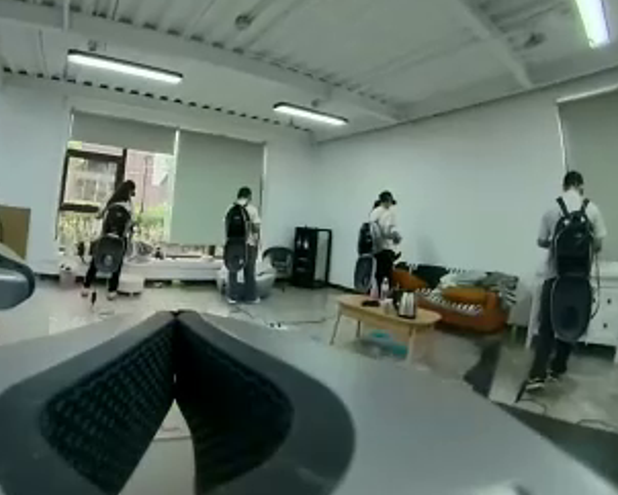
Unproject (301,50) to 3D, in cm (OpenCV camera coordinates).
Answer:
(5.5, -199.1, 285.1)

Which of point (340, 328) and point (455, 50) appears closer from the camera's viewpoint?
point (455, 50)

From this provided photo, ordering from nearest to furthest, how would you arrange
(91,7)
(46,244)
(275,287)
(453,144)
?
(91,7) → (46,244) → (453,144) → (275,287)

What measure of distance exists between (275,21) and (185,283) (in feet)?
13.127

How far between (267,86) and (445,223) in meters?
3.120

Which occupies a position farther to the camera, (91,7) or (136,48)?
(136,48)

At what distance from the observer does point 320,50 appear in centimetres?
286.1

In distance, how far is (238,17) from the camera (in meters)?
2.161

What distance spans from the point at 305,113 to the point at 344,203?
2228 millimetres

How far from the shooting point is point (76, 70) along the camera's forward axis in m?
2.724

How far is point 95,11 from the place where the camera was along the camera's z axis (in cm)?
167.2

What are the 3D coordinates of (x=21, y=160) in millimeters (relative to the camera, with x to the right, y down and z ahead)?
(-3869, -1032, 2866)

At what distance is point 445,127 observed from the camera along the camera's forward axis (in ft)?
14.568

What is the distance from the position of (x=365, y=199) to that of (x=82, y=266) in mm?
4598

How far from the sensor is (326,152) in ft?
19.594

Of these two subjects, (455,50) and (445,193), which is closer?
(455,50)

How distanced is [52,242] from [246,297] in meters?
2.916

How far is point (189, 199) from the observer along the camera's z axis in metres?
4.868

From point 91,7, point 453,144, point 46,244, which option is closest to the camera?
point 91,7

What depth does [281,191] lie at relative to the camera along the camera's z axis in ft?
19.081

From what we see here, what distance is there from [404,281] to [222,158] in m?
3.459

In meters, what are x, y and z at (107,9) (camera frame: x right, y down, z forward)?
(-1.565, -2.011, 1.693)

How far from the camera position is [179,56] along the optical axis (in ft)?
7.781
